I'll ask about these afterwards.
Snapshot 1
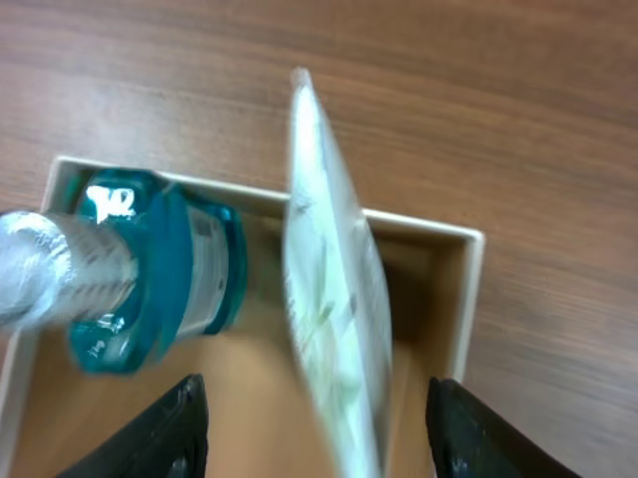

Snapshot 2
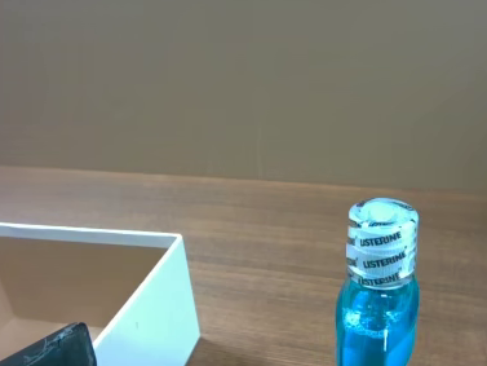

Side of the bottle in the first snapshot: left.
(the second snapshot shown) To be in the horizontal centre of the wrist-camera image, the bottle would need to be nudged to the left.
